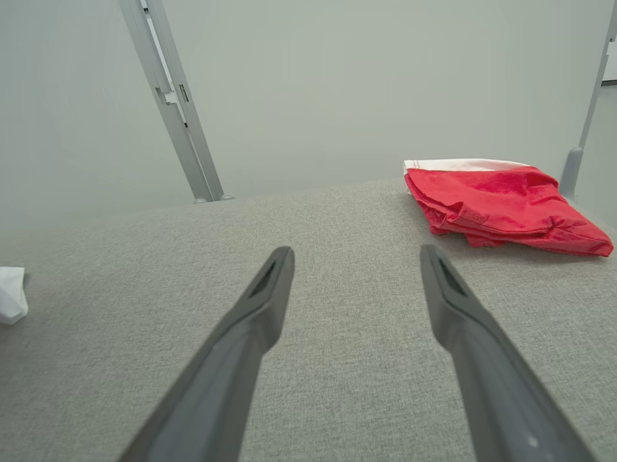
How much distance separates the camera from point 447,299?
7.9 centimetres

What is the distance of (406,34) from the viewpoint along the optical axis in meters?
0.651

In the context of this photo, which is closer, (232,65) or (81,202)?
(232,65)

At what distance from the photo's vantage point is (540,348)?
196 millimetres

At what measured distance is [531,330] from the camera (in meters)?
0.207

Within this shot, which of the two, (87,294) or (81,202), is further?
(81,202)

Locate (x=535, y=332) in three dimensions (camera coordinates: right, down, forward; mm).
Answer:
(159, 72, 206)

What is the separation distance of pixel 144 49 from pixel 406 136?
0.600 metres

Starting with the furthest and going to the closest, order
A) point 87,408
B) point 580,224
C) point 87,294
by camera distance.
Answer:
point 87,294, point 580,224, point 87,408

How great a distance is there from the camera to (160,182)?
0.823 metres

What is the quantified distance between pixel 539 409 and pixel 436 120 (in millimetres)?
803

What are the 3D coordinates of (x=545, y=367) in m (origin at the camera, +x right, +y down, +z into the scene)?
(0.151, 0.088, 0.186)

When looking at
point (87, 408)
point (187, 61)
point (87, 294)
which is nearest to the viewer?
point (87, 408)

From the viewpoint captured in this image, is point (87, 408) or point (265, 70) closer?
point (87, 408)

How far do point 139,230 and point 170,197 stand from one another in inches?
17.42

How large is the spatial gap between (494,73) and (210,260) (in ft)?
2.463

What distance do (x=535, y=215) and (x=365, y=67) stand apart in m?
0.552

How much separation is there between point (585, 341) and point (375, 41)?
67.2 centimetres

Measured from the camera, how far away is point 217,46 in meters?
0.668

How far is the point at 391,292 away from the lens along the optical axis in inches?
10.08

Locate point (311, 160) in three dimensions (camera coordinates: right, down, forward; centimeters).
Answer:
(0.8, -17.6, 79.8)

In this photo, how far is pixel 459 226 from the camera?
261 mm

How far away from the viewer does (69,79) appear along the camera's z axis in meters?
0.696
